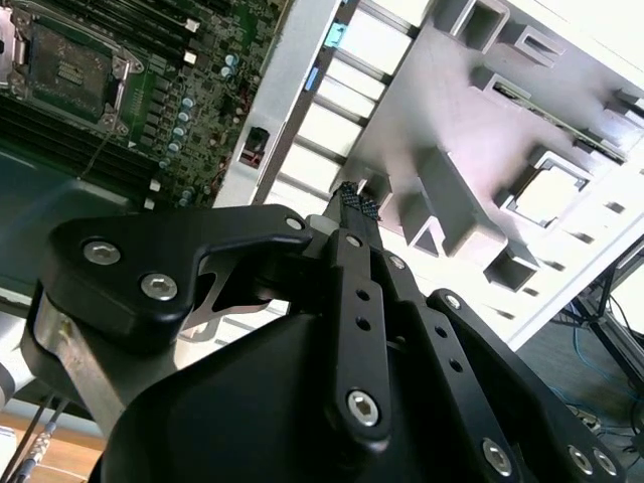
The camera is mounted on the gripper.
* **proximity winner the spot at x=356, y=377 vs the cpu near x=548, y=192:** The spot at x=356, y=377.
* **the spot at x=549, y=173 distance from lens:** 34.6 centimeters.
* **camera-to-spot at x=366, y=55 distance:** 31.9 centimeters.
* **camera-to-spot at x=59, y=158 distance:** 34.8 centimeters.
